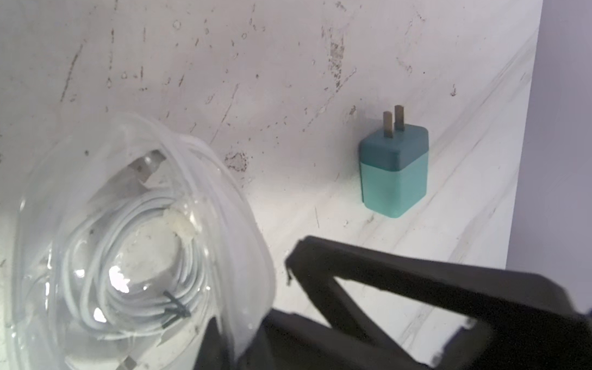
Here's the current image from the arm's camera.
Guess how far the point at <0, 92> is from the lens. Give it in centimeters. Its depth is about 10.0 cm.
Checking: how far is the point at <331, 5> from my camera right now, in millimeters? Close to 197 mm.
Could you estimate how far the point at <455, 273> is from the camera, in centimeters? It's roughly 13.3 cm from the lens.
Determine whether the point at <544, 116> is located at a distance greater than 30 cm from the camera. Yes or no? Yes.
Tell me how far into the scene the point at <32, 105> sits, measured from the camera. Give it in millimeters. That's 108 mm.
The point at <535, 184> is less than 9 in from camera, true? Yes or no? No.
